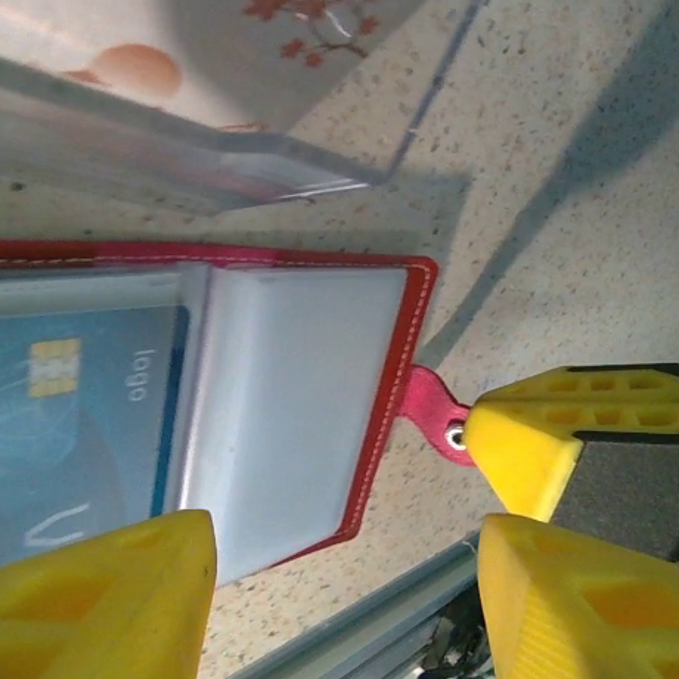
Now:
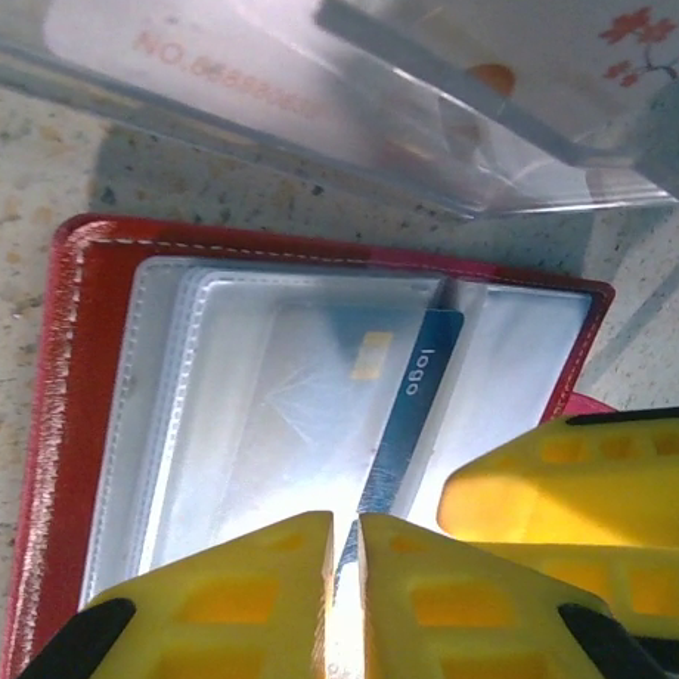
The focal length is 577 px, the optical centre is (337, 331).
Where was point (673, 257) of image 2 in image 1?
[509, 236]
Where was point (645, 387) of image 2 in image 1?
[504, 365]
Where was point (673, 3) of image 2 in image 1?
out of view
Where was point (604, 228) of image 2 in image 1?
[415, 210]
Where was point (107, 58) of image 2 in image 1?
out of view
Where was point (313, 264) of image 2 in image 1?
[15, 266]
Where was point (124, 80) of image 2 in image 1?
out of view
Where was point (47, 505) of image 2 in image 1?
out of view
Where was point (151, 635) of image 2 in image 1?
on the gripper
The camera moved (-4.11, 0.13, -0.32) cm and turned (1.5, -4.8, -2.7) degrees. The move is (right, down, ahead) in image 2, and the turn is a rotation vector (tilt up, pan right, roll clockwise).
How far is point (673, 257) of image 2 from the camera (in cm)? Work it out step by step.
Match in image 1: (509, 236)
Lens distortion: small
Corrected for the turn = (509, 236) rotated by (-1.5, 4.8, 2.7) degrees = (566, 258)
Shift in x = 566 - 673 = -107 px
Pixels from centre = 566 - 337 = 229 px
Depth = (focal length * move right - pixels from centre * move ahead) / shift = (577 * (-4.11) - 229 * (-0.32)) / (-107) = (-2371.47 - (-73.28)) / (-107) = -2298.19 / (-107) = 21.5 cm
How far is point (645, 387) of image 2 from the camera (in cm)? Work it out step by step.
Match in image 1: (504, 365)
Lens distortion: small
Corrected for the turn = (504, 365) rotated by (-1.5, 4.8, 2.7) degrees = (556, 391)
Shift in x = 556 - 645 = -89 px
Pixels from centre = 556 - 337 = 219 px
Depth = (focal length * move right - pixels from centre * move ahead) / shift = (577 * (-4.11) - 219 * (-0.32)) / (-89) = (-2371.47 - (-70.08)) / (-89) = -2301.39 / (-89) = 25.9 cm
